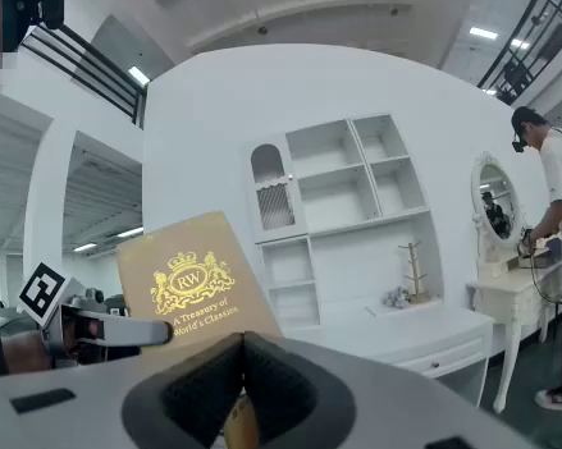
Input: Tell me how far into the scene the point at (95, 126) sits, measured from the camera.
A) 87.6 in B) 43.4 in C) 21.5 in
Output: B
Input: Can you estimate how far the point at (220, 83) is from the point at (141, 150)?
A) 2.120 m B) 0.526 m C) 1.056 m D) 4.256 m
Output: C
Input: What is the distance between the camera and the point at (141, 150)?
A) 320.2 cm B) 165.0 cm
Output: B
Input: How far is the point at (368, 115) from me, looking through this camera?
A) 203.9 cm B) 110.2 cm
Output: B
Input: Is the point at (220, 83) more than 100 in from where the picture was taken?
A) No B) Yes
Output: A
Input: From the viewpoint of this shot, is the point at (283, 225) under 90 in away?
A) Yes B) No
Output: A
